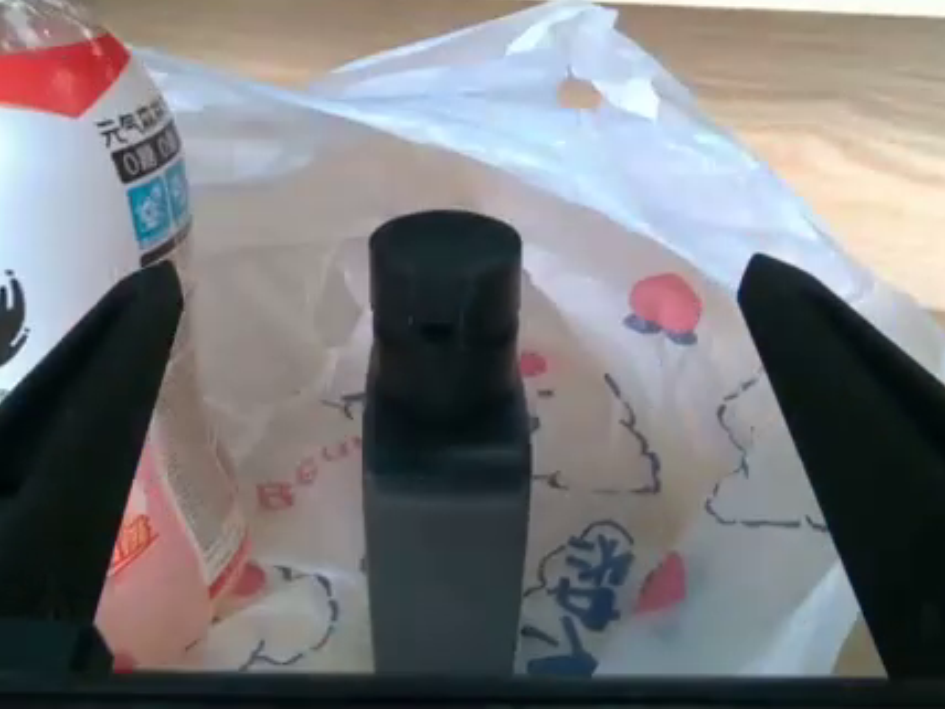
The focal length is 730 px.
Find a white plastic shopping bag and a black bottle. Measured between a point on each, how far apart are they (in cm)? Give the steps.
White plastic shopping bag: at (678, 202), depth ≈ 22.6 cm
Black bottle: at (444, 489), depth ≈ 15.1 cm
Gap in the image plane ≈ 10.4 cm
Depth gap = 22.6 - 15.1 = 7.5 cm
Total distance = sqrt(gap in the image plane^2 + depth gap^2) = sqrt(10.4^2 + 7.5^2) = 12.8 cm
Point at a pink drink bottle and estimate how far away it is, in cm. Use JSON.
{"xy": [18, 202], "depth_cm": 14.3}
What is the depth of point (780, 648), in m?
0.165
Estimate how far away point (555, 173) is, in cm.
22.0
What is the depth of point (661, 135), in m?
0.234
